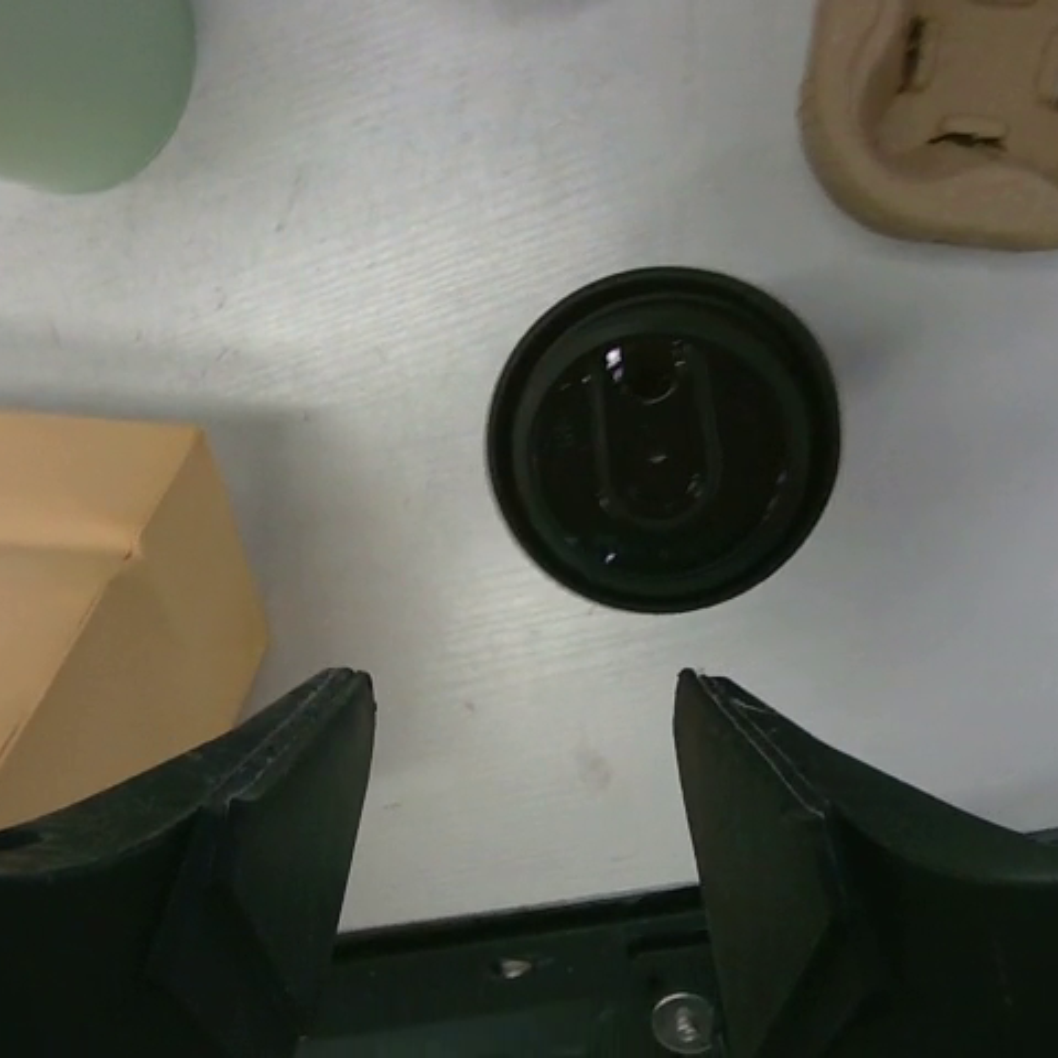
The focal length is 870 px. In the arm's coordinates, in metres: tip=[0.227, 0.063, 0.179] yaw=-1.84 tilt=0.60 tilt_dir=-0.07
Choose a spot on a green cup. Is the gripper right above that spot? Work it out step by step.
Green cup: at (40, 93)
Where the gripper would land: (549, 522)
Gap right in the image ~ -0.155 m
Gap up in the image ~ 0.110 m
Image right, in the arm's axes = (cos(yaw), sin(yaw)) = (cos(-1.84), sin(-1.84)) = (-0.266, -0.964)
Image up, in the arm's axes = (-sin(yaw), cos(yaw)) = (0.964, -0.266)
Move = gap right * image right + gap up * image up = -0.155 * (-0.266, -0.964) + 0.110 * (0.964, -0.266) = (0.147, 0.120) m
Target = tip + move = (0.227, 0.063) + (0.147, 0.120) = (0.374, 0.183) m
Distance to move = sqrt(0.147**2 + 0.120**2) = 0.190 m
Lined up (within 0.02 m)? 0.190 >= 0.02, so no
